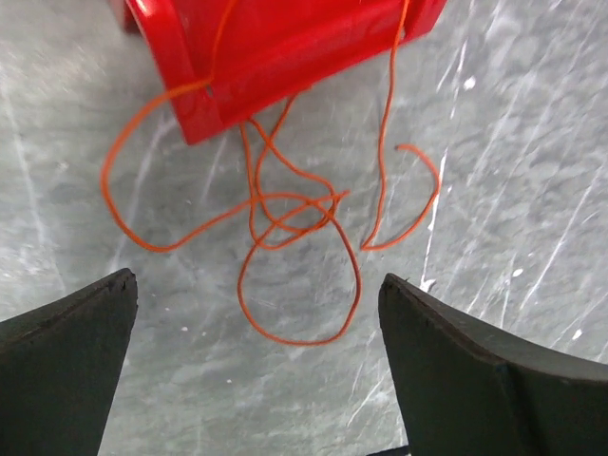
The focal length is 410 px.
From the look of it, the spot at pixel column 201, row 237 is 0.202 m from the camera.
Of the spot at pixel column 296, row 243 and the spot at pixel column 28, row 228, the more distant from the viewpoint is the spot at pixel column 296, row 243.
Between the spot at pixel column 0, row 64 and the spot at pixel column 203, row 171, the one closer to the camera is the spot at pixel column 0, row 64.
The range from the camera to the spot at pixel column 570, row 44 is 0.262 m.
The distance from the spot at pixel column 570, row 44 to the spot at pixel column 116, row 52 is 0.263 m.
The spot at pixel column 116, row 52 appears at a camera distance of 0.164 m.
A string stretched from the spot at pixel column 201, row 237 to the spot at pixel column 296, row 243 would measure 0.052 m.
